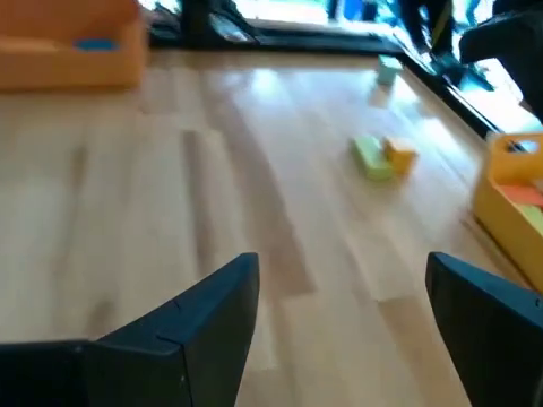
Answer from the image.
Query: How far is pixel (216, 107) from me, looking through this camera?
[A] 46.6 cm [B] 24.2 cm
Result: [A]
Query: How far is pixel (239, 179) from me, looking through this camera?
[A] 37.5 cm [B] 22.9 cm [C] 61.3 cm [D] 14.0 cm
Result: [A]
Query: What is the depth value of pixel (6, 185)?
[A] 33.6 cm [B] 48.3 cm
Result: [A]
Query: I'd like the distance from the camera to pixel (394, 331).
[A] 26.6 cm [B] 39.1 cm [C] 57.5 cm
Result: [A]
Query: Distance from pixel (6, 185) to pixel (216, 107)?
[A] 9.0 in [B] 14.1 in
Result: [A]
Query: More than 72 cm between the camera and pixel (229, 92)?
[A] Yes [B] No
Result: [B]
